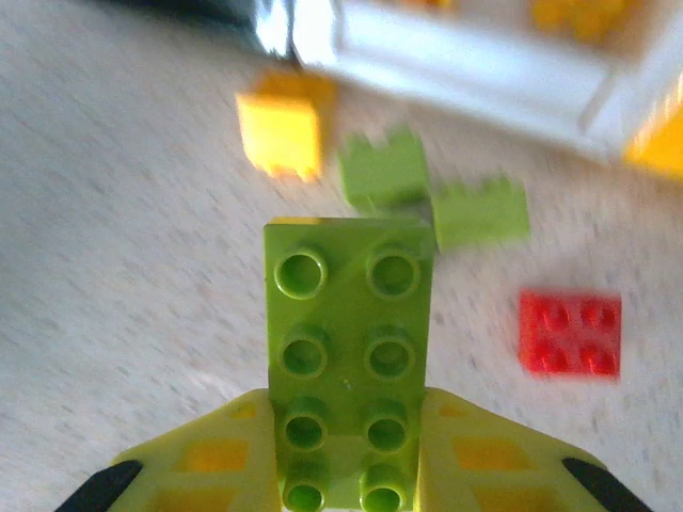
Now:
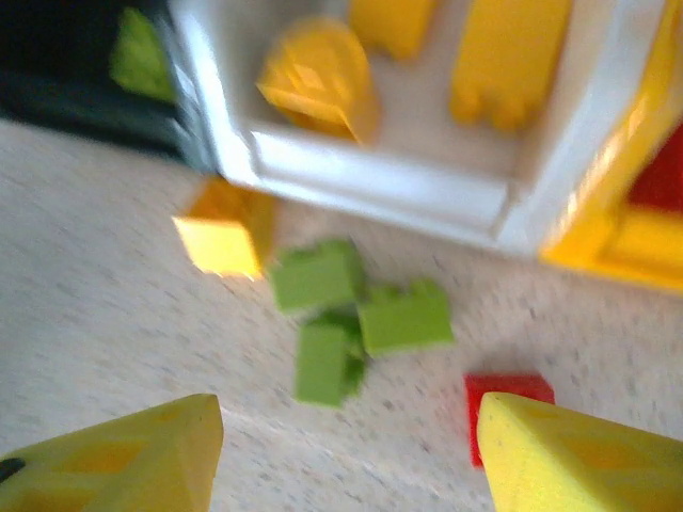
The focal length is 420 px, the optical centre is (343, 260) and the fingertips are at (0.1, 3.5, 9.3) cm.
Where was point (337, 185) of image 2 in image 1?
[421, 65]
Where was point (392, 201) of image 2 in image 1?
[477, 85]
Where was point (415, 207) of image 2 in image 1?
[502, 92]
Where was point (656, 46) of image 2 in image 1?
out of view
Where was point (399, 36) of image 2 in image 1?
out of view
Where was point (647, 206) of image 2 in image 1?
out of view
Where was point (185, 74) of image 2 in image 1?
out of view
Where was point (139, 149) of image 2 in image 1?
[193, 25]
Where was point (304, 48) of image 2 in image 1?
out of view
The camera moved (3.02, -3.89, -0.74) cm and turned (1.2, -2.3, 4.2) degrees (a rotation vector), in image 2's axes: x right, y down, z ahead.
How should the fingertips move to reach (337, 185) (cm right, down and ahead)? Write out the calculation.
Same point in image 1: (421, 65)
Lens distortion: small
Without the rotation = (421, 65) rotated by (-1.2, 2.3, -4.2) degrees = (424, 68)
Disparity in y = 68 − 185 = -117 px
Pixels from centre = 68 − 260 = -192 px
Depth = (focal length × move down − pixels from centre × move ahead) / disparity = (420 × (-3.89) − (-192) × (-0.74)) / (-117) = (-1633.8 − 142.08) / (-117) = -1775.88 / (-117) = 15.2 cm
Right of the camera = (x − centre x) × depth / focal length = (337 − 343) × 15.2 / 420 = -0.2 cm
Down from the camera = (y − centre y) × depth / focal length = (185 − 260) × 15.2 / 420 = -2.7 cm
Offset = (right, down, depth) − fingertips = (-0.2, -2.7, 15.2) − (0.1, 3.5, 9.3) = (-0.3, -6.2, 5.9) cm
If I closed now, would that point be between the fingertips? no
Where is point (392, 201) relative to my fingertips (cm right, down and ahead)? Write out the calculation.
Same point in image 1: (477, 85)
Lens distortion: small
Without the rotation = (477, 85) rotated by (-1.2, 2.3, -4.2) degrees = (482, 83)
Disparity in y = 83 − 201 = -118 px
Pixels from centre = 83 − 260 = -177 px
Depth = (focal length × move down − pixels from centre × move ahead) / disparity = (420 × (-3.89) − (-177) × (-0.74)) / (-118) = (-1633.8 − 130.98) / (-118) = -1764.78 / (-118) = 15.0 cm
Right of the camera = (x − centre x) × depth / focal length = (392 − 343) × 15.0 / 420 = 1.8 cm
Down from the camera = (y − centre y) × depth / focal length = (201 − 260) × 15.0 / 420 = -2.1 cm
Offset = (right, down, depth) − fingertips = (1.8, -2.1, 15.0) − (0.1, 3.5, 9.3) = (1.7, -5.6, 5.7) cm
If I closed now, would that point be between the fingertips? no
